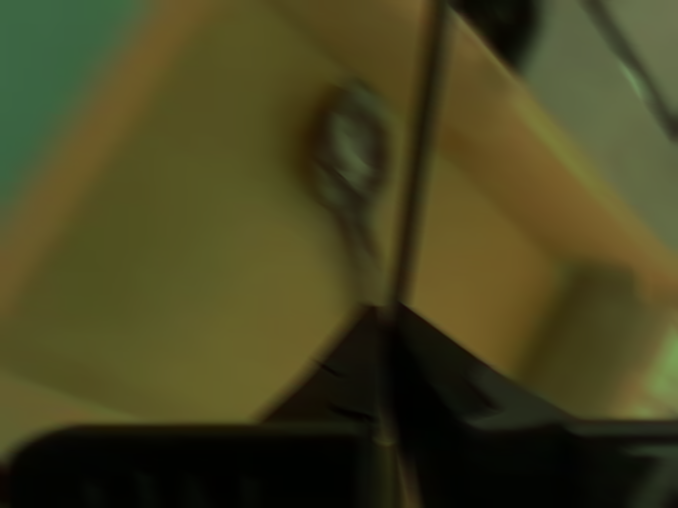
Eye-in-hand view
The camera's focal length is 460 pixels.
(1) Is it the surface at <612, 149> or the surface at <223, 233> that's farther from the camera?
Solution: the surface at <612, 149>
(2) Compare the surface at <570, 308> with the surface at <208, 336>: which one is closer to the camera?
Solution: the surface at <208, 336>
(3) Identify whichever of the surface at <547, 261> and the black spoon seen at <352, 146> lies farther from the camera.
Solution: the surface at <547, 261>
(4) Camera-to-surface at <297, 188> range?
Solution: 7.8 in
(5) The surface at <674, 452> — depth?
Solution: 1.4 in
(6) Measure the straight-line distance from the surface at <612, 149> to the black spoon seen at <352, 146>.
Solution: 65.2 in
